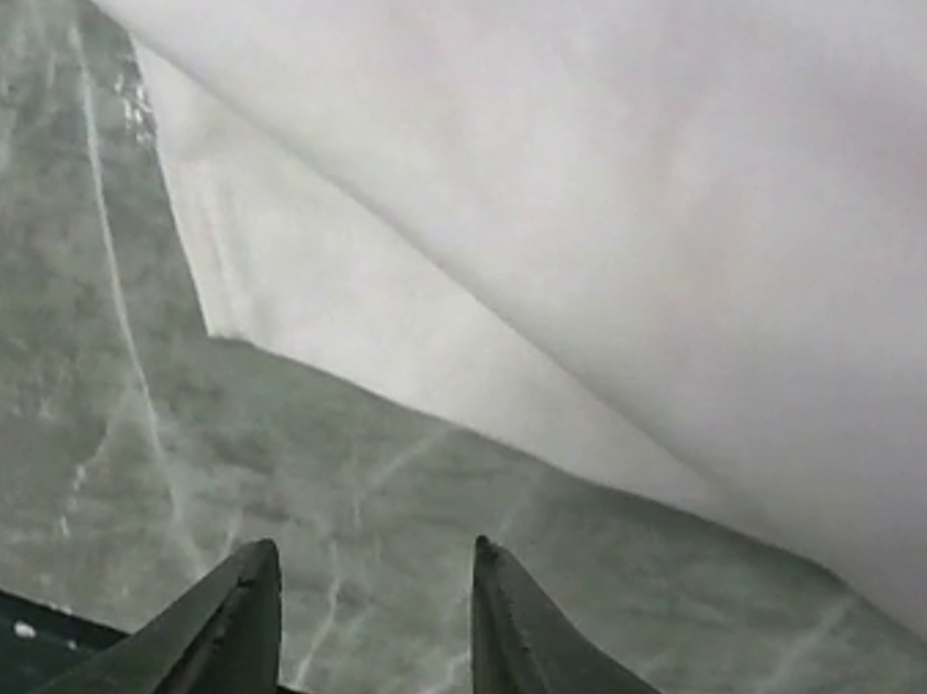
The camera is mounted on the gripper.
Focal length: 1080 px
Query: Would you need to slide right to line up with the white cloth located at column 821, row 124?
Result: Yes
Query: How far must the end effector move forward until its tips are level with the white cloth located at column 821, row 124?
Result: About 35 millimeters
